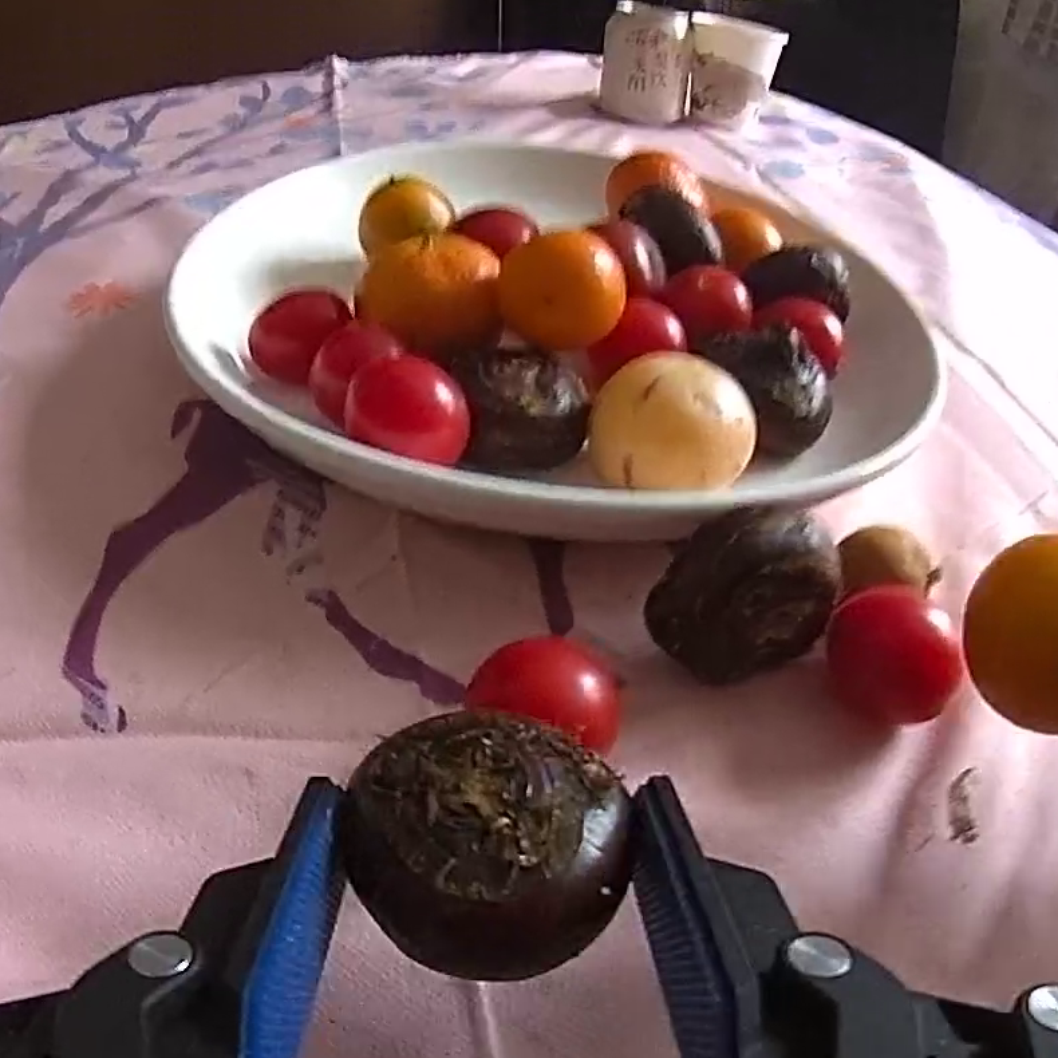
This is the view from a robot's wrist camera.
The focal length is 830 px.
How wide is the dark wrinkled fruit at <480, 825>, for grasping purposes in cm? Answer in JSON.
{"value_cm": 3.9}

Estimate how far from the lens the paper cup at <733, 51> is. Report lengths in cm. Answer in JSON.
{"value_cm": 48.3}

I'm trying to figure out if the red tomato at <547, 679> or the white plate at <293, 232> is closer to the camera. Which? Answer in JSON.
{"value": "red tomato"}

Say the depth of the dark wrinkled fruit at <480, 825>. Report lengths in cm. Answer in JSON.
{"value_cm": 10.6}

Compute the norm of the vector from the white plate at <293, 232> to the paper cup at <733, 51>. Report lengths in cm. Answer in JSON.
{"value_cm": 40.7}

